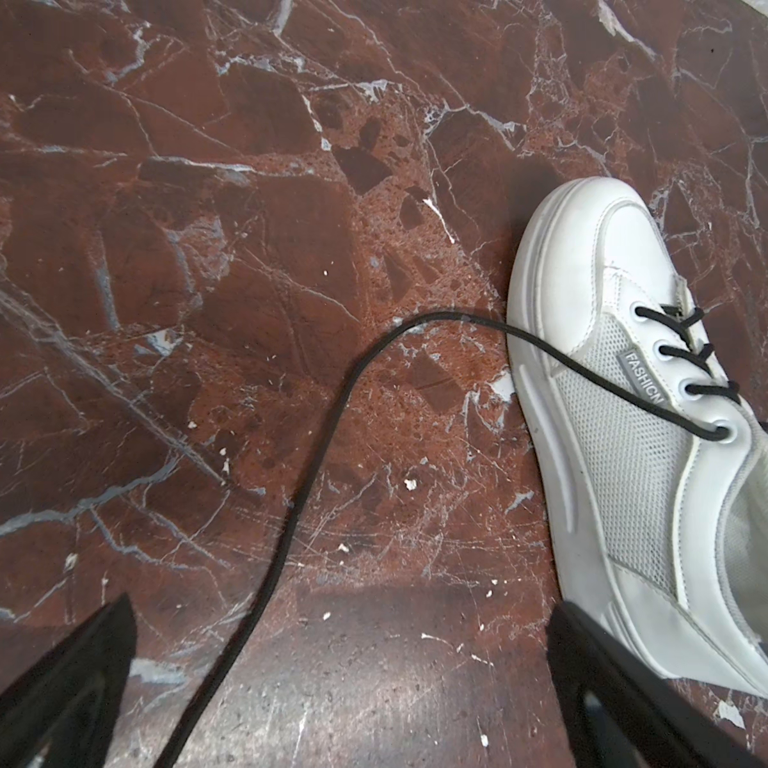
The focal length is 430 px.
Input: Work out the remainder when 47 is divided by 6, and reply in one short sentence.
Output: The remainder is 5.
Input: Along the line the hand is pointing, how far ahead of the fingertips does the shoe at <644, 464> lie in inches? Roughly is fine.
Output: ~4 inches.
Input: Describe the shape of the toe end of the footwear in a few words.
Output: rounded and smooth
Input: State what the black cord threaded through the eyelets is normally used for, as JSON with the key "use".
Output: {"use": "fastening a shoe"}
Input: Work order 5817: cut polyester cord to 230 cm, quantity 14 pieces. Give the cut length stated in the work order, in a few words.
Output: 230 cm
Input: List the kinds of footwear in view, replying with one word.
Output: shoe
